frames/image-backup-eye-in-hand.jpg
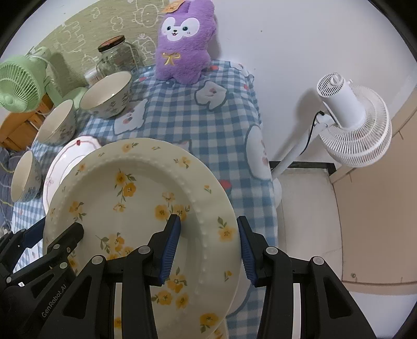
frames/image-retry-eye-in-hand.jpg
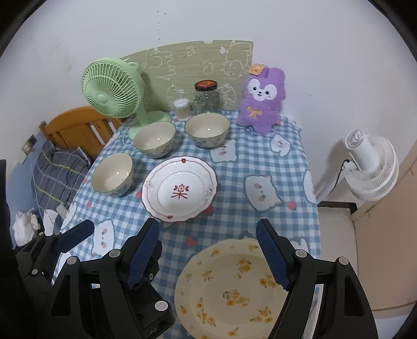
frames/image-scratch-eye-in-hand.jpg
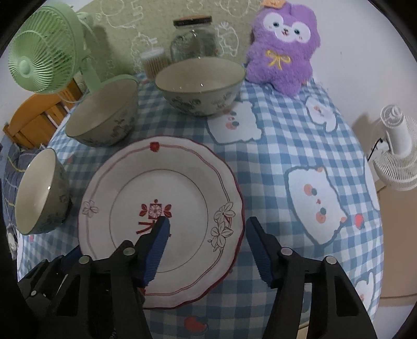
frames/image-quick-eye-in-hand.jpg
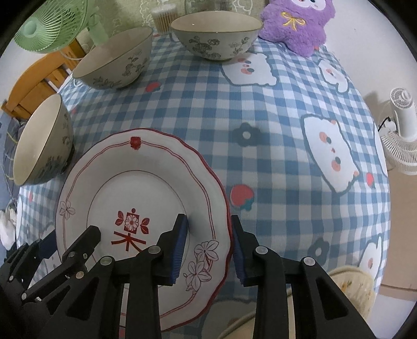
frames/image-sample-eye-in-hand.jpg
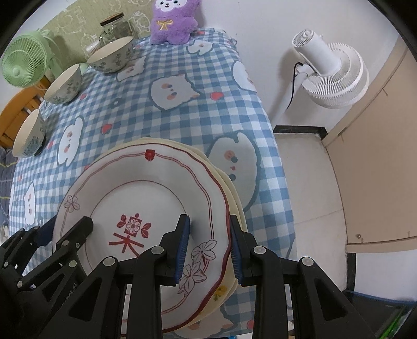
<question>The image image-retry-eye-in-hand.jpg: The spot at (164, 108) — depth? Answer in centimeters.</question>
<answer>61.2 cm</answer>
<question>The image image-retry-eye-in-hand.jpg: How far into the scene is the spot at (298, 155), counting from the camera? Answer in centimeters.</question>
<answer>40.6 cm</answer>
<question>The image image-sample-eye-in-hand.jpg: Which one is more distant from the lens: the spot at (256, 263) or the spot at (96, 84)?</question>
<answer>the spot at (96, 84)</answer>
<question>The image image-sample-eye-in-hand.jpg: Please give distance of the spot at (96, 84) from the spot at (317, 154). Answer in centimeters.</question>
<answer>132.8 cm</answer>
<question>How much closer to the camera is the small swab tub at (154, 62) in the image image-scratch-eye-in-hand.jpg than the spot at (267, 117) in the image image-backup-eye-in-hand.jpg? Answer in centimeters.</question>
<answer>33.7 cm</answer>
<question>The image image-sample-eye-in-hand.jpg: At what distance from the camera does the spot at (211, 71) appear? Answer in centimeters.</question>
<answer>26.4 cm</answer>
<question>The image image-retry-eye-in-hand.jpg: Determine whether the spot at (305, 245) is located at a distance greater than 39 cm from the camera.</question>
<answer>nope</answer>
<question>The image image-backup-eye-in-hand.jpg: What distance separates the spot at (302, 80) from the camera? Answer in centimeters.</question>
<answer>39.7 cm</answer>
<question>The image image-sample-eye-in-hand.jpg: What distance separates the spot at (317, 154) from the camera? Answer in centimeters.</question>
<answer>100.1 cm</answer>
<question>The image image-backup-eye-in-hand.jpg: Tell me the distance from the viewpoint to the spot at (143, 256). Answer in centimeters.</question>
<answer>7.0 cm</answer>
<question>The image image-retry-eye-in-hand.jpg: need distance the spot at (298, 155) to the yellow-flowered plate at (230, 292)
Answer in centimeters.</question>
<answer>39.0 cm</answer>
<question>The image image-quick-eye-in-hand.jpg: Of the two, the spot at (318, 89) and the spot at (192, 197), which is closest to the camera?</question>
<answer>the spot at (192, 197)</answer>
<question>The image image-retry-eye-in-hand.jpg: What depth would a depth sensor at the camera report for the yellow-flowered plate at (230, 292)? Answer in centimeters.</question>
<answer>23.2 cm</answer>
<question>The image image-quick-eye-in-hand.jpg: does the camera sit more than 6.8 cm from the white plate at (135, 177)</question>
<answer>yep</answer>
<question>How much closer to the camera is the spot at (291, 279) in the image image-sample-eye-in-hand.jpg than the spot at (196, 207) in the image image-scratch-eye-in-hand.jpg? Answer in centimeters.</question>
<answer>9.6 cm</answer>
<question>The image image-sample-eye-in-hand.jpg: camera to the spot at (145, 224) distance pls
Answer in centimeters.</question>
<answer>13.5 cm</answer>
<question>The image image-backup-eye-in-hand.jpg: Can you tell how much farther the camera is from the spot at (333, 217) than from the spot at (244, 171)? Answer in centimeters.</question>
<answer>65.4 cm</answer>
